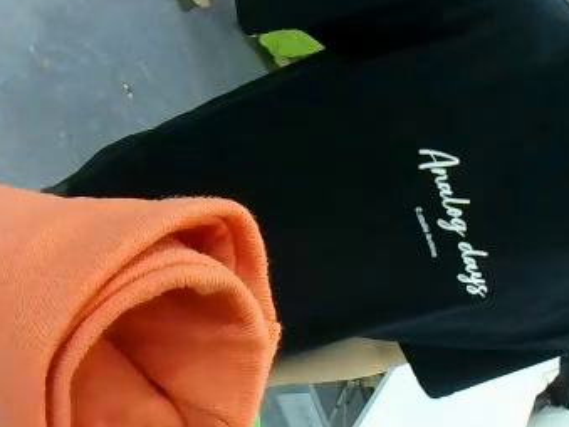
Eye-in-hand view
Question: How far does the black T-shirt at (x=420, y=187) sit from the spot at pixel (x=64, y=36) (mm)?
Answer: 1429 mm.

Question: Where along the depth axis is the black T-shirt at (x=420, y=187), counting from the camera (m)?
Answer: 0.406 m.

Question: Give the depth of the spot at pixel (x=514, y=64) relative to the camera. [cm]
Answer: 38.1 cm.

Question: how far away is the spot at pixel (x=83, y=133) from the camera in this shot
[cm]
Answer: 152.1 cm.

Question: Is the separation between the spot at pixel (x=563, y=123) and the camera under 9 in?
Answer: No.

